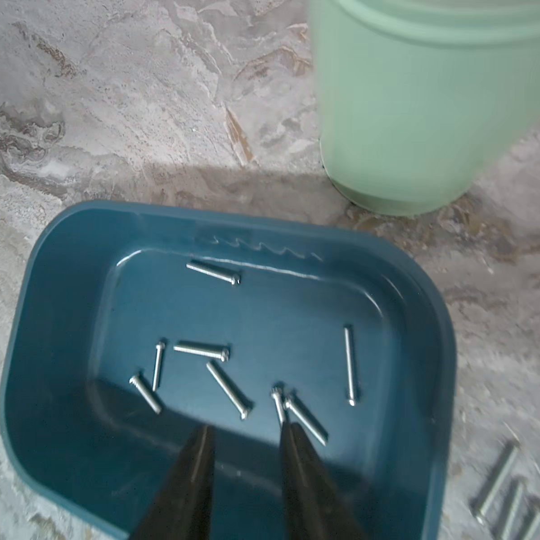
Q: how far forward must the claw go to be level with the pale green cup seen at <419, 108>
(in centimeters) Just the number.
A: 5.3
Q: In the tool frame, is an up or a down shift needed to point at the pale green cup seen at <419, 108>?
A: up
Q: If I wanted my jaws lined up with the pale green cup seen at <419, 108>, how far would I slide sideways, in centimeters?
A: right 5.7
